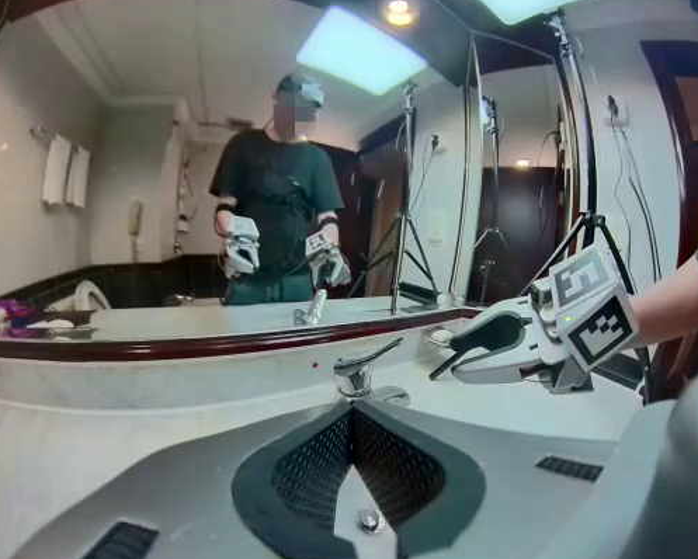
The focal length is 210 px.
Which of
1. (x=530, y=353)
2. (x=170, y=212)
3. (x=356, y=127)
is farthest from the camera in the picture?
(x=356, y=127)

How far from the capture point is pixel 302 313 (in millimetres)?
558

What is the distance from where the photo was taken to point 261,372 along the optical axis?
327mm

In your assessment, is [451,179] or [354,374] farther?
[451,179]

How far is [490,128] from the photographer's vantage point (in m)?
0.731

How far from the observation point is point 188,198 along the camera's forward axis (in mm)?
1639

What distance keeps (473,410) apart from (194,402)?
0.513 metres

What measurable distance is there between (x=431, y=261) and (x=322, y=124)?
1.702 metres

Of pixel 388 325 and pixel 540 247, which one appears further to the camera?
pixel 540 247

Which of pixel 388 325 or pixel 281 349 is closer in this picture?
pixel 281 349

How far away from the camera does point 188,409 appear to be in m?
0.265

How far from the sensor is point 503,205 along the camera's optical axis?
0.762 m

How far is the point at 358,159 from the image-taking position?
1.905 m

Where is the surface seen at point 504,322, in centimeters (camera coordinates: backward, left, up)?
(-22.5, -19.4, -5.1)

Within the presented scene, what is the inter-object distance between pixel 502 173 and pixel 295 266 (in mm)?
997

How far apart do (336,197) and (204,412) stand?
35.99 inches

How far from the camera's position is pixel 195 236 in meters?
1.748

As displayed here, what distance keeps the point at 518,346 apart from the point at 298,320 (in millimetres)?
472

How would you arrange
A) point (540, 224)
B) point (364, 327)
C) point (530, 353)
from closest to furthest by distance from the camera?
point (530, 353) < point (364, 327) < point (540, 224)

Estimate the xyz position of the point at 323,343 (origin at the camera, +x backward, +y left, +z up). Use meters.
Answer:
(-0.370, 0.046, -0.116)

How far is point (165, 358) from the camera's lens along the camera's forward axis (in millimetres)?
243

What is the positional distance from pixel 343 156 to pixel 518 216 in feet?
5.391

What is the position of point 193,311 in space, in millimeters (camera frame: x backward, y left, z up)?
(-698, 598, -114)
